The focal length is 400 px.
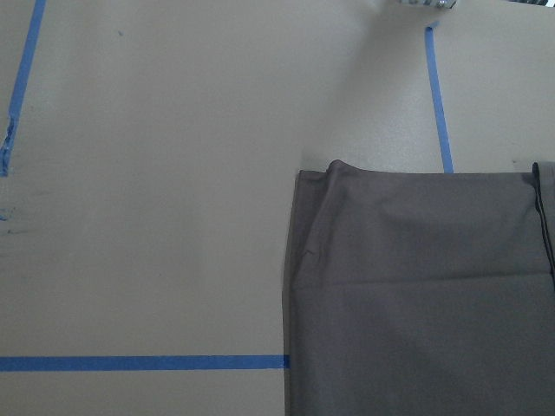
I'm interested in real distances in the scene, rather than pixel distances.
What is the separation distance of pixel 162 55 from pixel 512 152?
0.36 meters

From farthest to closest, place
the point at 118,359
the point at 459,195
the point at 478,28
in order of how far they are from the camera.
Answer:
the point at 478,28, the point at 459,195, the point at 118,359

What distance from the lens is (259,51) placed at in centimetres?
40.5

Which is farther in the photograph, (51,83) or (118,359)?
(51,83)

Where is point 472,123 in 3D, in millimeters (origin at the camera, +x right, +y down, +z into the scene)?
(200, -89, 415)

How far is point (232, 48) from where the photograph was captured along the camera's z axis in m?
0.40

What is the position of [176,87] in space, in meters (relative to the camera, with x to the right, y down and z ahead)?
(-0.095, -0.115, 0.379)

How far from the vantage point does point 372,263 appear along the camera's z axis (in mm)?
347

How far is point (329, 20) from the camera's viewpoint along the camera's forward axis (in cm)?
43.1

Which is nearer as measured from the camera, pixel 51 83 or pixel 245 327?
pixel 245 327

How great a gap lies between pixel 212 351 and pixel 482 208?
278mm

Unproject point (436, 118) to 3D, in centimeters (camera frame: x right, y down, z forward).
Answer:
(16.1, -9.4, 41.0)

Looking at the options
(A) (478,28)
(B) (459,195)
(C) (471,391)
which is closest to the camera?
(C) (471,391)

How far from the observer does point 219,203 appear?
349 millimetres

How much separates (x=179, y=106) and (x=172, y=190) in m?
0.08

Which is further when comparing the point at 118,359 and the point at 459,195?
the point at 459,195

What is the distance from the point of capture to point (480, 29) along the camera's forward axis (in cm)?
45.8

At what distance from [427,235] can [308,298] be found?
0.412ft

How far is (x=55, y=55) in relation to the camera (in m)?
0.37

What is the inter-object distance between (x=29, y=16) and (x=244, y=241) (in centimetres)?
29.9

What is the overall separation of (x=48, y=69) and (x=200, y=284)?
242 millimetres

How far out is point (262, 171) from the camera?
1.195ft

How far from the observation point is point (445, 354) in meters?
0.33
